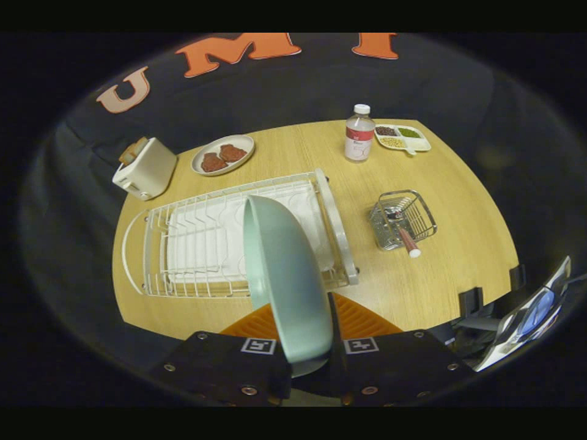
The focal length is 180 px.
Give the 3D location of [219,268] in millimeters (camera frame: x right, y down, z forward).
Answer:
(-146, 93, 324)

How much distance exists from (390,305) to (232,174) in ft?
1.490

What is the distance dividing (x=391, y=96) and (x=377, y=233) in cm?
54.3

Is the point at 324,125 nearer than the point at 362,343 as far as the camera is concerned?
No

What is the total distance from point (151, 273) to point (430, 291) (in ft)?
2.070

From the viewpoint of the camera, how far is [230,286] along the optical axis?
11.80 inches

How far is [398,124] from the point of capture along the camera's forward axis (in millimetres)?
477

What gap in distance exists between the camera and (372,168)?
1.257 ft

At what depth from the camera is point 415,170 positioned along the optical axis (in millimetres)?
368

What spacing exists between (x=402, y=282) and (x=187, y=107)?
75.9 centimetres

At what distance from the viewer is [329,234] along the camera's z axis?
0.322 metres

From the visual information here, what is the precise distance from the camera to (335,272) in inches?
11.54

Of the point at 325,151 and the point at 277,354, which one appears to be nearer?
the point at 277,354

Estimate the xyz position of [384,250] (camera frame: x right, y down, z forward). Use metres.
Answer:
(0.161, 0.052, 0.288)

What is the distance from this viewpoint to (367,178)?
37.2cm

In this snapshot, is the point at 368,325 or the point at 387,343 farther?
the point at 368,325

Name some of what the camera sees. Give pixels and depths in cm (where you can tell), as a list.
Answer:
- divided snack tray [402, 138]: 40.9 cm
- counter [459, 256]

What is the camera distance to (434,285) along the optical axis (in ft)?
0.802
